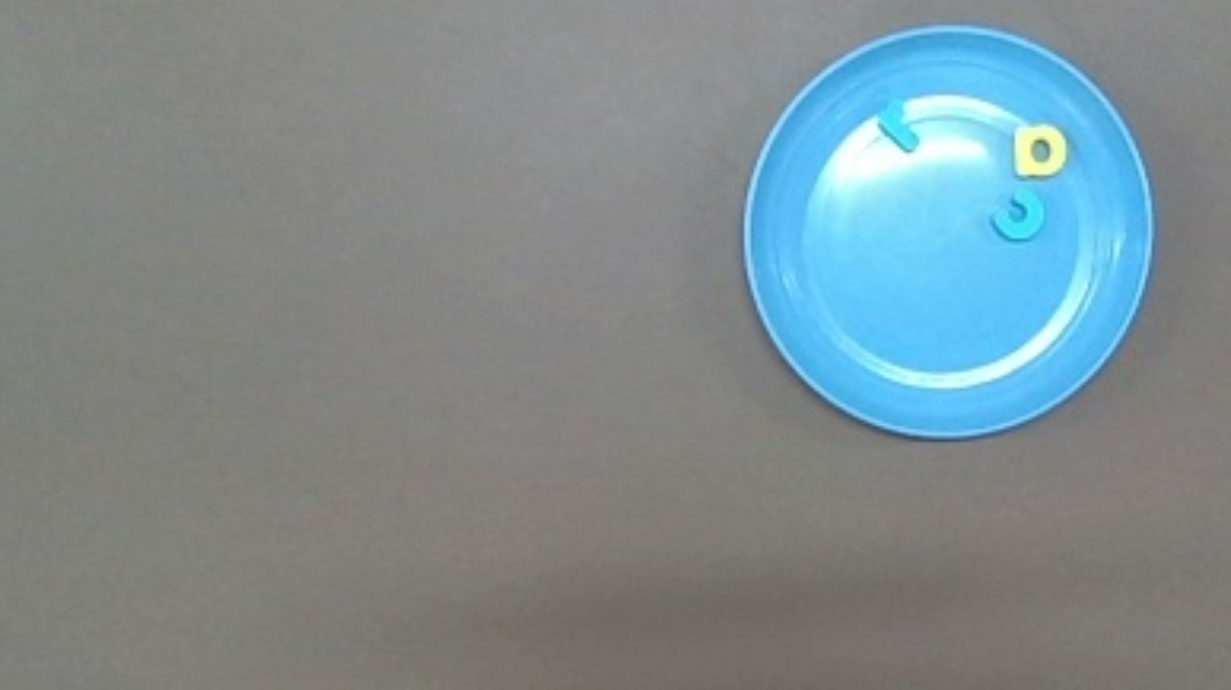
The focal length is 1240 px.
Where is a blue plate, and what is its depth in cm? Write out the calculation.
Position in the image: (943, 271)
Endpoints: (803, 377), (1094, 87)
Size in the image = √((1094 - 803)² + (377 - 87)²) = 411 px
Real size ≈ 19.8 cm
Distance = focal length · real size / size in the image = 1240 · 19.8 / 411 = 59.7 cm
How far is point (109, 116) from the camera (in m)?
0.62
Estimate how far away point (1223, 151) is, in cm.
61.5
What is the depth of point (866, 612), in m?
0.64
